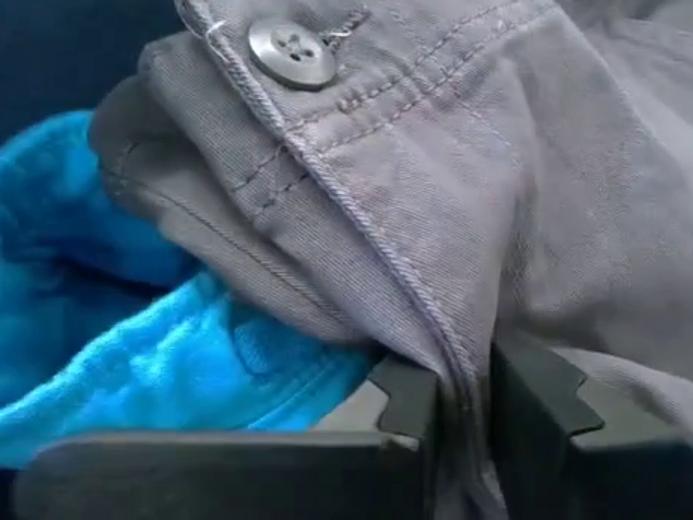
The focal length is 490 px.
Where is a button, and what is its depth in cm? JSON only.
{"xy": [292, 54], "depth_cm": 9.3}
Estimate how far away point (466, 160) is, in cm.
10.3
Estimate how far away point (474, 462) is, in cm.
8.4
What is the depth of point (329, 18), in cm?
10.3
